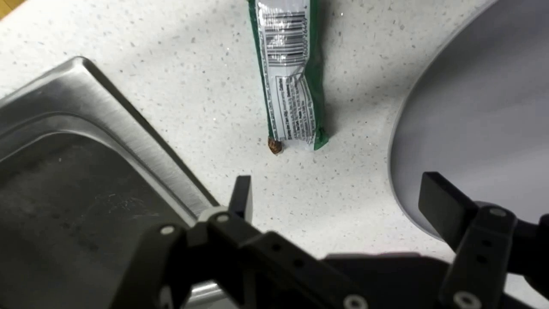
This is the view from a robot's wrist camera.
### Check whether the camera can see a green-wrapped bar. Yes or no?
Yes.

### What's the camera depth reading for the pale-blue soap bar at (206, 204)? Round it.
Can't see any pale-blue soap bar.

